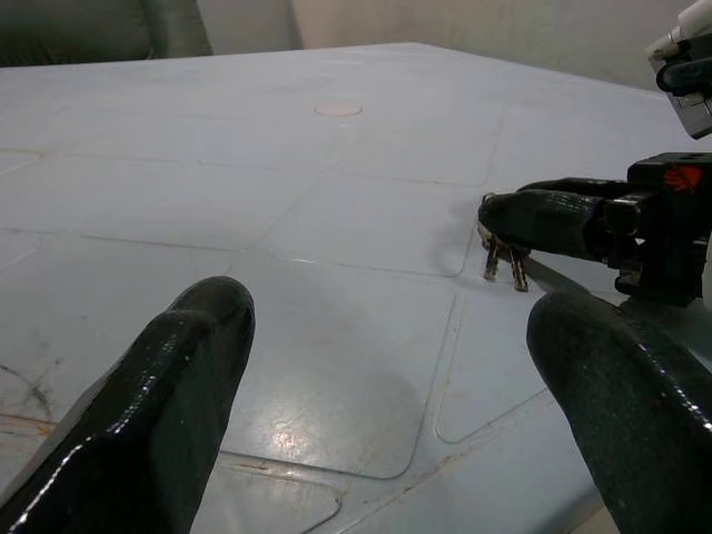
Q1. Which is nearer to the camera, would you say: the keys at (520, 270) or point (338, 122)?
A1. the keys at (520, 270)

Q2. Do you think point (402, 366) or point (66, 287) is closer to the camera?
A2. point (402, 366)

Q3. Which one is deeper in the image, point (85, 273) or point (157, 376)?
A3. point (85, 273)

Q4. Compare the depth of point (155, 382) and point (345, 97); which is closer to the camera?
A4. point (155, 382)

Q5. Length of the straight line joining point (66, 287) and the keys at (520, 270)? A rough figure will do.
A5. 21cm

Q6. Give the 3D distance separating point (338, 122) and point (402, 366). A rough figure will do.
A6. 31cm

